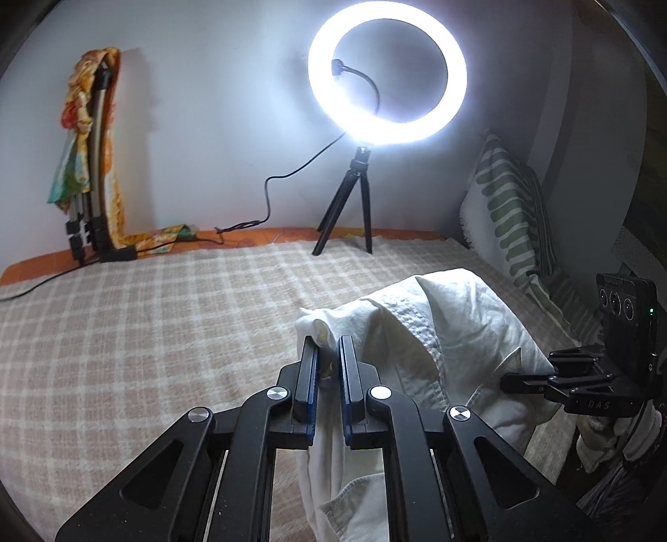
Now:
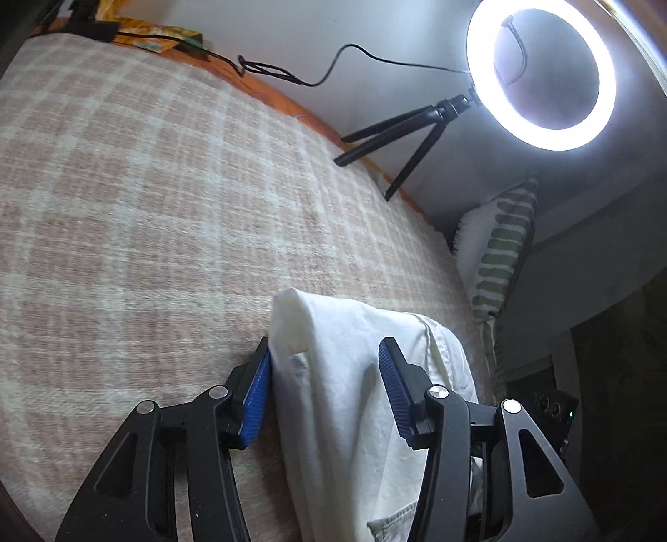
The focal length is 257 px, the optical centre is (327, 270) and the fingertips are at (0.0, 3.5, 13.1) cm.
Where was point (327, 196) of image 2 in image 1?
[309, 284]
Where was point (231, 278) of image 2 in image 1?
[259, 350]
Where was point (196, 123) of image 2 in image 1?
[214, 286]
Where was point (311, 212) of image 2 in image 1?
[297, 300]
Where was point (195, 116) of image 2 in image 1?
[212, 283]
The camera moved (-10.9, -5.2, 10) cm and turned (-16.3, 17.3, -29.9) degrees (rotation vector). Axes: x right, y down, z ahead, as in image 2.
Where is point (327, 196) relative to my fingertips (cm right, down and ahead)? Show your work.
Same point in image 1: (309, 284)
Lens distortion: small
Corrected for the turn = (309, 284) rotated by (16.3, -17.3, 29.9) degrees = (243, 177)
Shift in x = 243 - 327 = -84 px
Pixels from centre = 243 - 327 = -84 px
Depth = (focal length * move right - pixels from centre * move ahead) / shift = (257 * (-10.9) - (-84) * 10) / (-84) = (-2801.3 - (-840)) / (-84) = -1961.3 / (-84) = 23.3 cm
Right of the camera = (x - centre x) * depth / focal length = (327 - 327) * 23.3 / 257 = 0.0 cm
Down from the camera = (y - centre y) * depth / focal length = (196 - 270) * 23.3 / 257 = -6.7 cm
From the fingertips = (right, down, depth) - fingertips = (0.0, -6.7, 23.3) - (0.0, 3.5, 13.1) = (0.0, -10.2, 10.2) cm
Between the fingers? no
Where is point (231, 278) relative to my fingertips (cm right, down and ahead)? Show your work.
Same point in image 1: (259, 350)
Lens distortion: too large to triangulate
Depth ~ 12.7 cm
Right of the camera ~ -5.0 cm
Down from the camera ~ 0.4 cm
From the fingertips = (right, down, depth) - fingertips = (-5.0, 0.4, 12.7) - (0.0, 3.5, 13.1) = (-5.0, -3.1, -0.4) cm
Between the fingers? no
